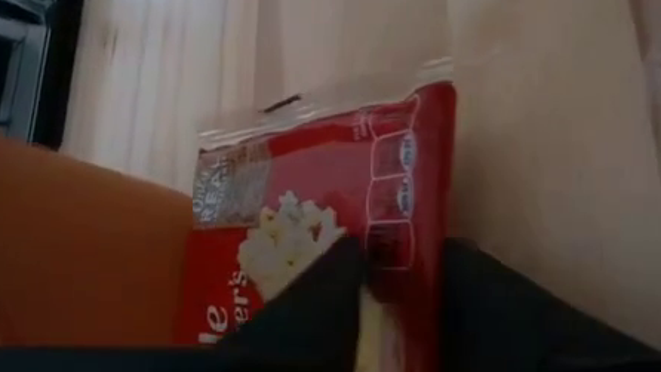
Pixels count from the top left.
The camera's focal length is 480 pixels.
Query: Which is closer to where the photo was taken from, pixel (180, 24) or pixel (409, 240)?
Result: Pixel (409, 240).
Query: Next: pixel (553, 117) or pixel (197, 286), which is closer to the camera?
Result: Pixel (553, 117).
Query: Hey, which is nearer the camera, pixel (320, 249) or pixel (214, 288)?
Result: Pixel (320, 249).
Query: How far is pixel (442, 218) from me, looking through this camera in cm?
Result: Roughly 9.2 centimeters.
